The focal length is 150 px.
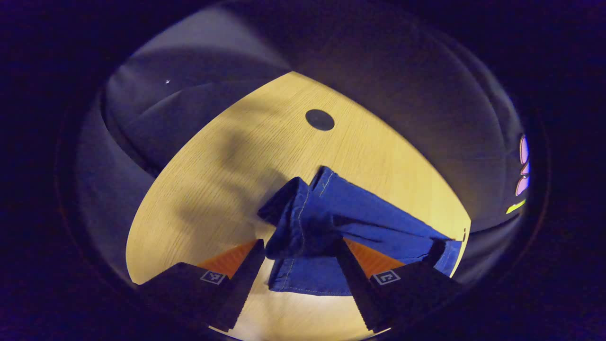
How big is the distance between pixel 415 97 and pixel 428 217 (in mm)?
300

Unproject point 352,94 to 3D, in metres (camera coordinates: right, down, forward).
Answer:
(0.101, -0.181, 0.252)

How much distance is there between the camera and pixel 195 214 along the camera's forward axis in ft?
0.47

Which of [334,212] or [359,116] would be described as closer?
[334,212]

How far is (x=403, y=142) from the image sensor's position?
0.30 metres

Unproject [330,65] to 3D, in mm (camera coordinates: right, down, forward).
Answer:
(51, -223, 205)

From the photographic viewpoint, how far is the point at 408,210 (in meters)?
0.24

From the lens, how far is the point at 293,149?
0.21 metres

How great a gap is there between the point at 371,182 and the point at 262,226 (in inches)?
7.13

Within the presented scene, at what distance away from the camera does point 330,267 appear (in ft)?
0.52

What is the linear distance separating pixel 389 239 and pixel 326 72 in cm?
35.8

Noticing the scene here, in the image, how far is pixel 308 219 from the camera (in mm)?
170

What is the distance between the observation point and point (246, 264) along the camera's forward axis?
9.3 cm

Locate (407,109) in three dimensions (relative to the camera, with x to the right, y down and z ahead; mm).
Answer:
(200, -138, 212)

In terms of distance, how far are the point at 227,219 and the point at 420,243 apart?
14.35 inches

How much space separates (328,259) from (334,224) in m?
0.05

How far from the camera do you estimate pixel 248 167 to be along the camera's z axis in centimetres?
18.0

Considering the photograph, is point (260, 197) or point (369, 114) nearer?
point (260, 197)

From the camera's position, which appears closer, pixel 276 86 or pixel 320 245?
pixel 320 245

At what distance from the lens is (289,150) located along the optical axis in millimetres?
205

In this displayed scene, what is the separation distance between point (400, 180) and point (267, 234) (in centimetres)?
26.0
